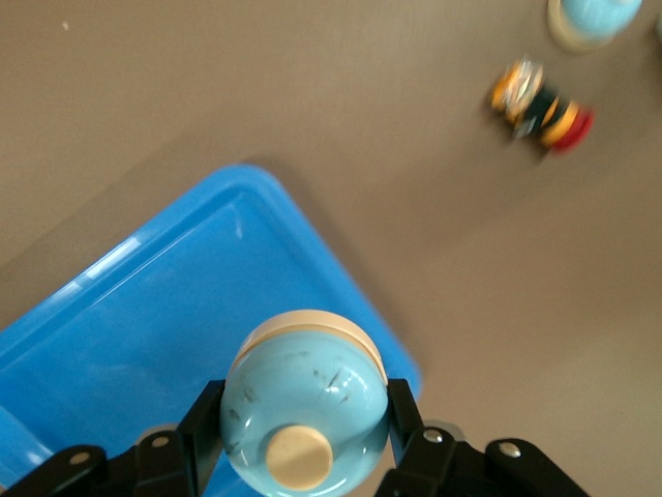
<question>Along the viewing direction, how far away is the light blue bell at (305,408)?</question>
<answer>It's about 11.7cm away.</answer>
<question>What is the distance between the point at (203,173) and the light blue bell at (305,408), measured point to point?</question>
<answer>It comes to 25.1cm.</answer>
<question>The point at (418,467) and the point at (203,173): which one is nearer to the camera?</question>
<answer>That would be the point at (418,467).</answer>
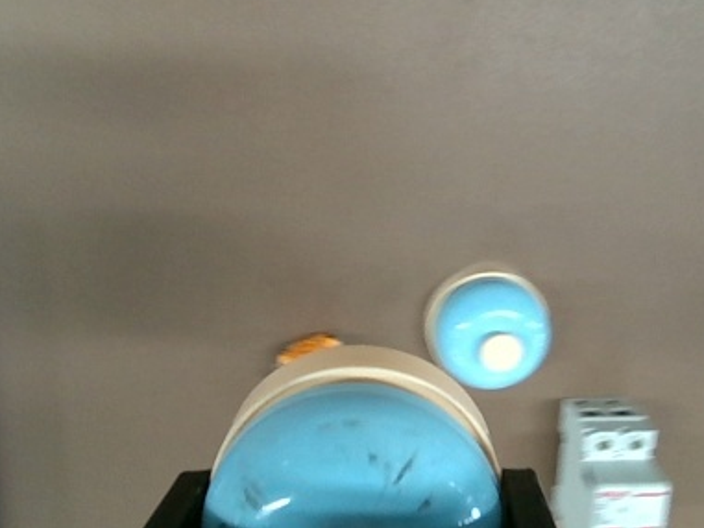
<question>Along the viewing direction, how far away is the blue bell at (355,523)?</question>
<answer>It's about 12.2cm away.</answer>
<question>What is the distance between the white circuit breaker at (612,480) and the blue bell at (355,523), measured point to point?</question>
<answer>It comes to 27.0cm.</answer>
